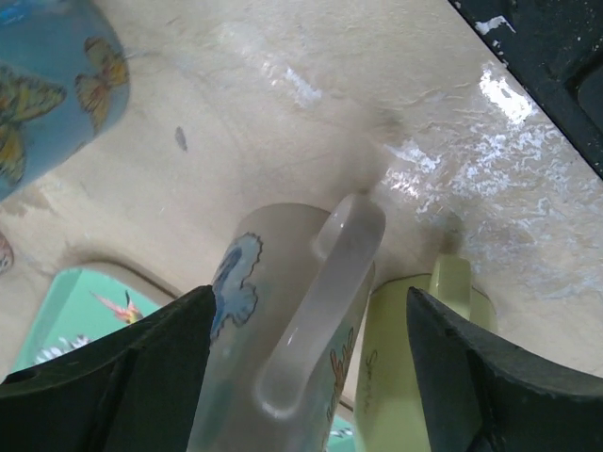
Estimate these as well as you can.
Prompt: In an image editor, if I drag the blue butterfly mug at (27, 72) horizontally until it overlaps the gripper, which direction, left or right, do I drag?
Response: right

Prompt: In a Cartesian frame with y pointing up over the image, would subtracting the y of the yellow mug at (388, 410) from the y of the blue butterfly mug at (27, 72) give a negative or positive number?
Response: positive

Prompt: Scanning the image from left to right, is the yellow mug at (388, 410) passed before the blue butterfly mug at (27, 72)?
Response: no

